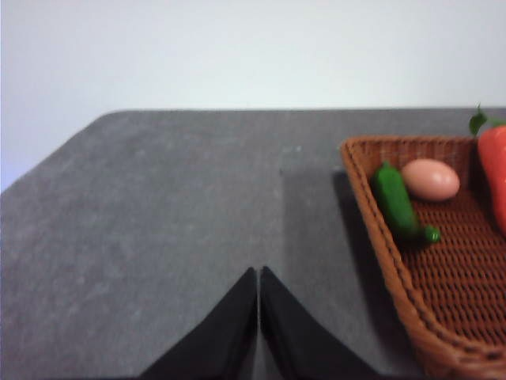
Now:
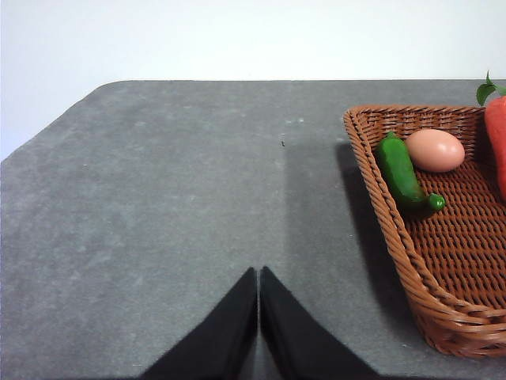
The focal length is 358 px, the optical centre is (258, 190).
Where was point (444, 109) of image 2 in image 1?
[438, 140]
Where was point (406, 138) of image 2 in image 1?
[402, 169]
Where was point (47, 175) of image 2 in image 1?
[47, 205]
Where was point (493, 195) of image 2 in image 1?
[489, 224]
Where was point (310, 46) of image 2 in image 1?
[306, 77]
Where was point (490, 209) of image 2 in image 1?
[486, 238]
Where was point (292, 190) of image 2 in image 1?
[291, 219]
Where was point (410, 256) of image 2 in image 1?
[407, 290]
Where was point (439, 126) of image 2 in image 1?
[434, 156]
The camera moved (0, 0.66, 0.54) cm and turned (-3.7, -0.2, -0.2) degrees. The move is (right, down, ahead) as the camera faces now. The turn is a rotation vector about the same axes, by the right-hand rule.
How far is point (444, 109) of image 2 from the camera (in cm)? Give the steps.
Match in image 1: (438, 140)
Lens distortion: small
Corrected for the turn = (438, 140) rotated by (3.7, 0.2, 0.2) degrees = (442, 117)
Parallax in y = 117 − 109 = 8 px, too small to triangulate
Estimated depth ≈ 39.8 cm
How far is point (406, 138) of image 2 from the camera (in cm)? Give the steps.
Match in image 1: (402, 169)
Lens distortion: small
Corrected for the turn = (402, 169) rotated by (3.7, 0.2, 0.2) degrees = (404, 146)
Parallax in y = 146 − 138 = 8 px, too small to triangulate
Estimated depth ≈ 38.9 cm
